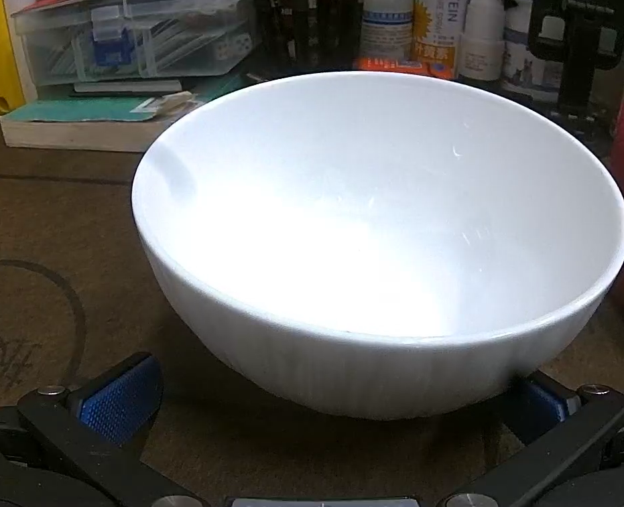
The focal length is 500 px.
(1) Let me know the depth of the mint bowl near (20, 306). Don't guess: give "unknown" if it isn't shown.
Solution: unknown
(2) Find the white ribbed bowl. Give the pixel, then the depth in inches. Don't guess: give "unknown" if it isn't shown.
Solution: (381, 231), 6.8 inches
